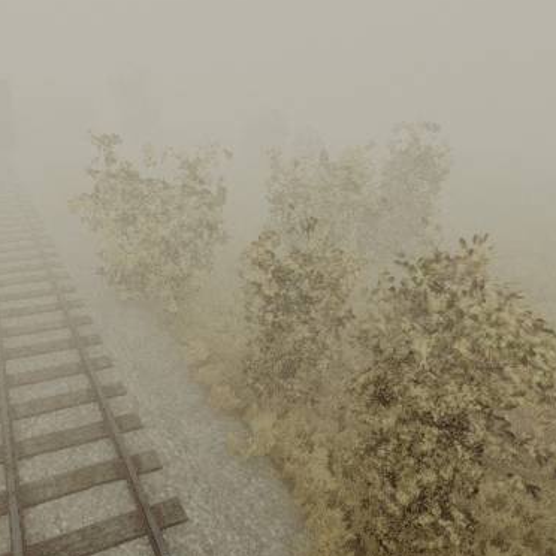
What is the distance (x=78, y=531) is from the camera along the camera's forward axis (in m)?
5.45

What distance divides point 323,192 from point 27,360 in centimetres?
881

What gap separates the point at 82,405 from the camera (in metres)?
7.90

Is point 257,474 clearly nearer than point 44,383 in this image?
Yes

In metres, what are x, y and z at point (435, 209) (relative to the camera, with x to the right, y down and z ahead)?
(5.34, -2.22, 17.45)

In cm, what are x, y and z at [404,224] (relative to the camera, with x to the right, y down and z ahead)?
(442, -177, 1793)

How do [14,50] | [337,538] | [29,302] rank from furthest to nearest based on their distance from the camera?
[14,50]
[29,302]
[337,538]

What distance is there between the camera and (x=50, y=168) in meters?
30.1

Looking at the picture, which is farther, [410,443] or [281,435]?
[281,435]

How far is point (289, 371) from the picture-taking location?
8.69m

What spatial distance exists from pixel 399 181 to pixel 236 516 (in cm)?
1368

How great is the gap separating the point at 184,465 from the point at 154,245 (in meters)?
6.18

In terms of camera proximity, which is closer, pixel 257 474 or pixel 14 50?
pixel 257 474

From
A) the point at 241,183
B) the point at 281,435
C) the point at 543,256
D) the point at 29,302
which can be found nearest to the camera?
the point at 281,435

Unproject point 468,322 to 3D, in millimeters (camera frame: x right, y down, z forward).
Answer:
(2646, 661, 6967)

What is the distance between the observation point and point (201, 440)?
7573 millimetres

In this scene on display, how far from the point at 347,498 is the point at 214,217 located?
7.21 m

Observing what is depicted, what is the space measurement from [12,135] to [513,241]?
1062 inches

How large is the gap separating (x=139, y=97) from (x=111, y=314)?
31.4 metres
